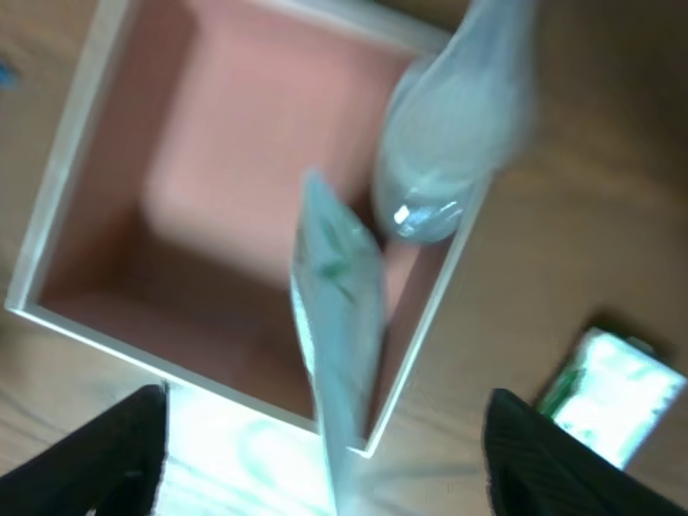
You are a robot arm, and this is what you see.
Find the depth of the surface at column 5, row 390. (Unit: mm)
323 mm
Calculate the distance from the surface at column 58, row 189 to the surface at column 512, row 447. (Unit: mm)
225 mm
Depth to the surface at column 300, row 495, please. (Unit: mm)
322 mm
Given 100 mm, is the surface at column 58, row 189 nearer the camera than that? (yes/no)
No
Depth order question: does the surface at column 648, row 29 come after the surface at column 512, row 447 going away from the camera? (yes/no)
Yes
